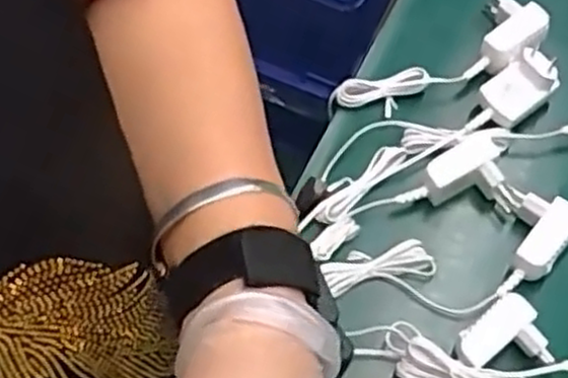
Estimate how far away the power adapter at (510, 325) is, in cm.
53.0
